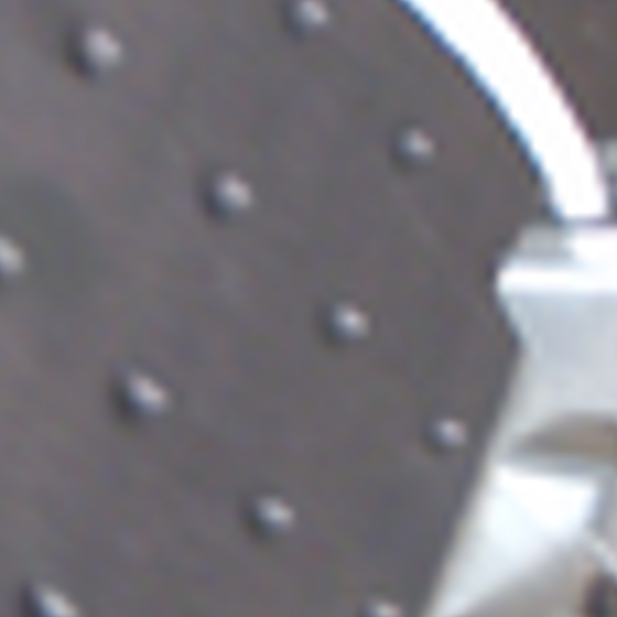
Let me know whether point (x=92, y=102) is farther from the camera than 11 cm. Return a boolean.
Answer: true
Is the distance from the camera to point (x=427, y=492) smaller than the distance from the camera to point (x=70, y=319)? Return a boolean.
Answer: false
I need to know which of point (x=37, y=178) and point (x=395, y=427) is farther from the camera.
Answer: point (x=395, y=427)
Say the depth of point (x=416, y=384). (in centimeters) No need to be exact.
Answer: 18 cm
Distance of point (x=340, y=167) from the lens? (in centimeters) No need to be exact.
Answer: 17 cm
